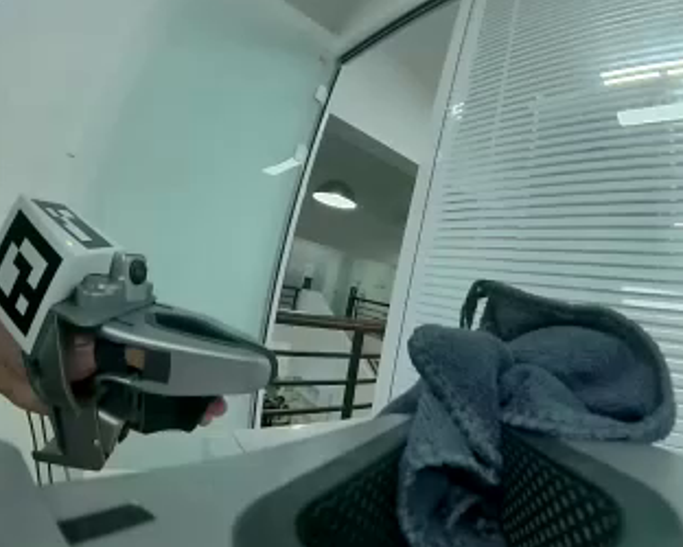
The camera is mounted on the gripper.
Q: Tell me how far into the scene the cloth @ (504, 416) sits, measured from the camera. I need it in centimeters. Roughly is fine. Leave out the unit.
A: 8
Q: Give me the depth of the point at (270, 305). I need it in centimeters. Roughly is fine. Leave out the unit.
A: 152
Q: How far off is the cloth @ (504, 416) from the point at (657, 184) (centimeters)? Roughly is fine. Leave out the unit.
A: 56
Q: From the camera's point of view, is the point at (228, 517) or the point at (530, 278) farther away?
A: point at (530, 278)
Q: How far off is the point at (401, 95) from whoever took this picture (centimeters)? Roughly is fine. Leave out the unit.
A: 197
Q: Measure how far the point at (270, 305) and the point at (211, 160) are from each other. I need it in centimeters. Roughly is fine. Leave out the unit.
A: 64
Q: Camera distance of the point at (657, 184) (centimeters)? Roughly is fine. Leave out the unit.
A: 36
